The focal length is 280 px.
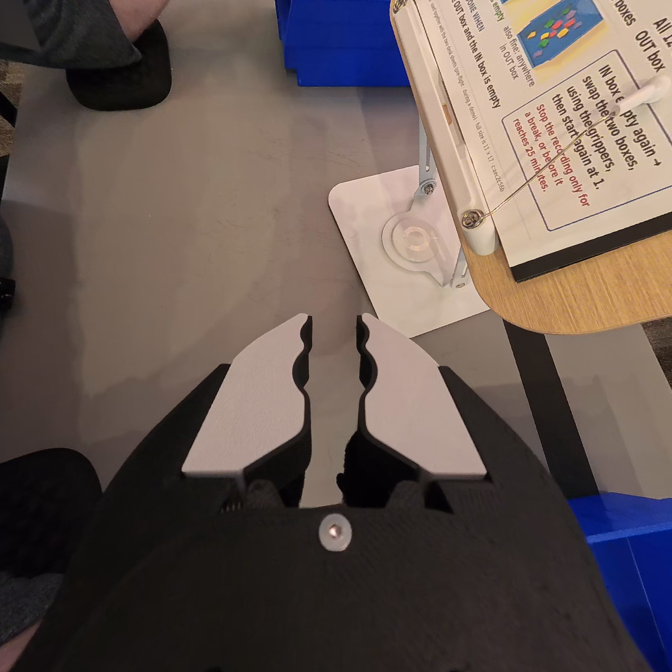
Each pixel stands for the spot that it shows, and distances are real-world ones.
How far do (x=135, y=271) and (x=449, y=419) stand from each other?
1.210ft

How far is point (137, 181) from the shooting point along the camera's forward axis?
35.3 centimetres

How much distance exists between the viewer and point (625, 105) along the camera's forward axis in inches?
5.07

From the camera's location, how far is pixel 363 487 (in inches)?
10.96

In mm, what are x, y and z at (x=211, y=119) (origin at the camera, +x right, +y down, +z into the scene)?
(-173, -300, 392)

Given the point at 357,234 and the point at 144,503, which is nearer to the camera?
the point at 144,503

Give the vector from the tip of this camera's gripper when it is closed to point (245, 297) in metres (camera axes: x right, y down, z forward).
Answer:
(-0.103, -0.036, 0.180)

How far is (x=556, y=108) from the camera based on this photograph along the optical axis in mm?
157

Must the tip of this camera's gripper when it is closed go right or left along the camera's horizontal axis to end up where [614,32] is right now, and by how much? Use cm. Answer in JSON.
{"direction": "right", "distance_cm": 14.3}

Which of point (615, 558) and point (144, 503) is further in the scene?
point (615, 558)

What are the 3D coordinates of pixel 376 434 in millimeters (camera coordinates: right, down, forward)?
(10, 25, 71)

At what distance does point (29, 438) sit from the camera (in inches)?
10.44

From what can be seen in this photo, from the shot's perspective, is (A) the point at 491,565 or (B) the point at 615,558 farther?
(B) the point at 615,558

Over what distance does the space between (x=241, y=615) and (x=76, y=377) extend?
0.348 metres

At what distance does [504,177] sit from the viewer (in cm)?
16.8

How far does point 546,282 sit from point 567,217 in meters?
0.034

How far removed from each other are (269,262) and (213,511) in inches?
12.36

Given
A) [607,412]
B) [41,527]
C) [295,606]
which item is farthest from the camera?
[607,412]

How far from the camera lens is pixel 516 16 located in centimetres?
17.4

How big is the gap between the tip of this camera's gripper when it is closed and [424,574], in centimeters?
11.1

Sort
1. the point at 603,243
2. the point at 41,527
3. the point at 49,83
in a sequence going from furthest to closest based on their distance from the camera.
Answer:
the point at 49,83
the point at 41,527
the point at 603,243

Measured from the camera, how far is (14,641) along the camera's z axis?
0.689 ft

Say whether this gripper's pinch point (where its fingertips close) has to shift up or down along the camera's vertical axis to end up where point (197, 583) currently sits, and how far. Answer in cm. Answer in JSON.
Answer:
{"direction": "down", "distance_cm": 4.6}

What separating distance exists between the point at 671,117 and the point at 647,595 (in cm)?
40.6

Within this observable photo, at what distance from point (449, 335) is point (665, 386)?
27.2 cm

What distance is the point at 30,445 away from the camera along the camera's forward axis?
264 millimetres

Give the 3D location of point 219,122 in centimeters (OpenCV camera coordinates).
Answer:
(-16.2, -29.7, 39.2)
